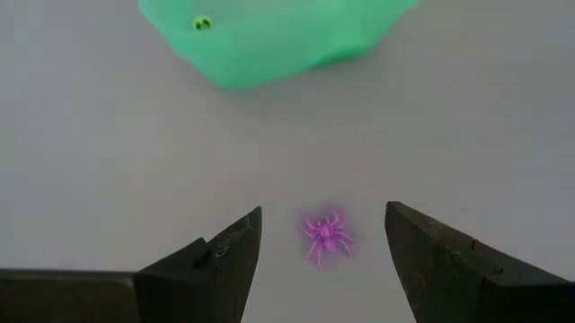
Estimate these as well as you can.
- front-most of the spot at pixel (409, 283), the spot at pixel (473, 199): The spot at pixel (409, 283).
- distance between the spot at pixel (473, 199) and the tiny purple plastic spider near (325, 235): 9 centimeters.
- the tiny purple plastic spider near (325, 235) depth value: 16 centimeters.
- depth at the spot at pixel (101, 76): 17 centimeters.
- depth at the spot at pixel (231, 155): 17 centimeters.
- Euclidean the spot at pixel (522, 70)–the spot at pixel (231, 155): 19 centimeters.
